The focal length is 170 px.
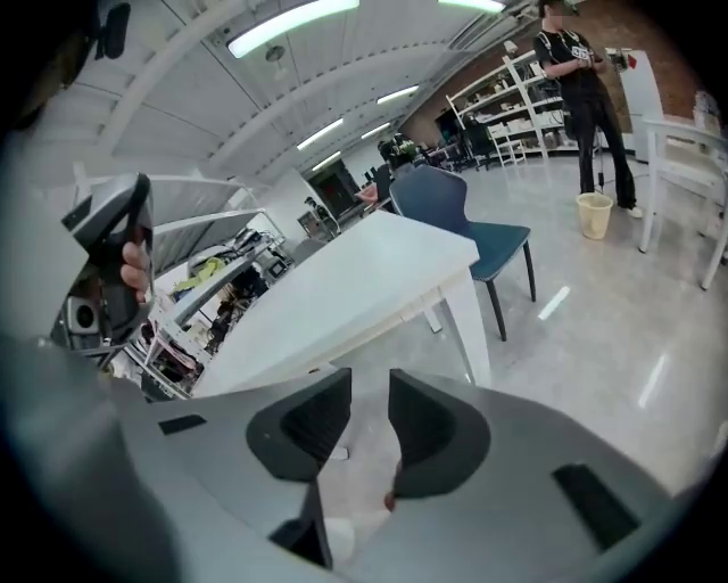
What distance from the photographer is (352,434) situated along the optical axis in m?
0.76

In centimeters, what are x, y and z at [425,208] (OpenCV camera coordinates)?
(27.2, -37.3, 78.8)

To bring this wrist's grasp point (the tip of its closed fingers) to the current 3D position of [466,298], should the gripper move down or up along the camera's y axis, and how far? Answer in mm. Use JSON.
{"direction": "up", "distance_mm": 29}

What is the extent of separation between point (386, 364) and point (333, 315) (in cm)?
90.4

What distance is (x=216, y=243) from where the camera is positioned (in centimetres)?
154.8

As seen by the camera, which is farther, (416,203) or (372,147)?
(372,147)

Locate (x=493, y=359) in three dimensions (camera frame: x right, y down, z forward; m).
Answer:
(0.587, 0.361, 0.683)

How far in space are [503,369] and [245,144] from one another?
4326 mm

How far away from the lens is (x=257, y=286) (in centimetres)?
151.6

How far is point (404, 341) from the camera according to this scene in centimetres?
108.1

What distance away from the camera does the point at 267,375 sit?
23.8 centimetres

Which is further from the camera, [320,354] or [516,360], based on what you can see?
[516,360]

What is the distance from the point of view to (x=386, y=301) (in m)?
0.21

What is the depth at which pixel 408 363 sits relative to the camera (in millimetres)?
941

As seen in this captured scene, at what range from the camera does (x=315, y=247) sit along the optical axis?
1595 millimetres

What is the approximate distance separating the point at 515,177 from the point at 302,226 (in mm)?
5499

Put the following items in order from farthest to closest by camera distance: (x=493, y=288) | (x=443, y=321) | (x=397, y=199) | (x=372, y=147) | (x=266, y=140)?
(x=372, y=147) → (x=266, y=140) → (x=443, y=321) → (x=397, y=199) → (x=493, y=288)

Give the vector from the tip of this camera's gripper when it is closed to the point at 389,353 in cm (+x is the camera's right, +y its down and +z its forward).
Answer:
(12.8, 39.9, 96.2)

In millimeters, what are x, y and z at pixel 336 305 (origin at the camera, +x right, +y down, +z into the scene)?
(-56, 35, 272)

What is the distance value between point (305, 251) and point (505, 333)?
5.463 ft

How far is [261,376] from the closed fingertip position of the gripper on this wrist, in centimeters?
24.5

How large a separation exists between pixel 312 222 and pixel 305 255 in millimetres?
4109

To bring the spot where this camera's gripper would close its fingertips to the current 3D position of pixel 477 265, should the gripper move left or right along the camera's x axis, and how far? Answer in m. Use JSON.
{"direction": "right", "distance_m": 0.422}

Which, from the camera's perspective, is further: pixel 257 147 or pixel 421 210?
pixel 257 147

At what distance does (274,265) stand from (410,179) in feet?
5.99

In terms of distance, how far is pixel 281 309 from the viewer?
428mm

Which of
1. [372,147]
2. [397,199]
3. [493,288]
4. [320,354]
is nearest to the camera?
[320,354]
